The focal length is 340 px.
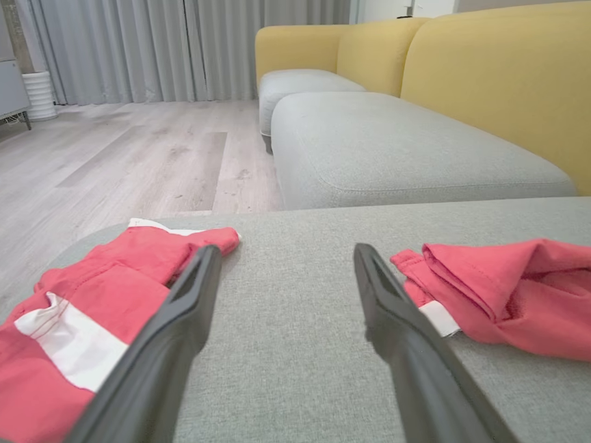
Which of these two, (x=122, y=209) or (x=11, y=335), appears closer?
(x=11, y=335)

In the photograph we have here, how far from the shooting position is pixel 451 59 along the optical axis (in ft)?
3.943

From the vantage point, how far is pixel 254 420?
0.196 metres

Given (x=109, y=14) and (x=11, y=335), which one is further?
(x=109, y=14)

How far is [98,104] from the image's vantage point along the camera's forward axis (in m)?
3.405

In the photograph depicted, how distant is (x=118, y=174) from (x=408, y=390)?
1805 millimetres

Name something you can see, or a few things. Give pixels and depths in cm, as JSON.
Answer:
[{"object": "jersey", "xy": [547, 298], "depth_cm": 22.9}]

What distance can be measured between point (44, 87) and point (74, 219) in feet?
7.097

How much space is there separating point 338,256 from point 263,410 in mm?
175

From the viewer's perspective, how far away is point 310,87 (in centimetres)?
179.0

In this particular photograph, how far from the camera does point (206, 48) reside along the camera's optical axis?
3.333 m

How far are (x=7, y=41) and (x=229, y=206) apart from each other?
2.756 m

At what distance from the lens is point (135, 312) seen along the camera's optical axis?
234 mm

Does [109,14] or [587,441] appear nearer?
[587,441]

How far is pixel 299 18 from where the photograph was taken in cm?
333.6

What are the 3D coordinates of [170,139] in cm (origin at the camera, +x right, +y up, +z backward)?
(-82.2, 54.4, -218.8)

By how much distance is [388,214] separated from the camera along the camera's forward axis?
0.445 meters

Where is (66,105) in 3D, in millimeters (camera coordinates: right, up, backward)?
(-2337, 1189, -3324)
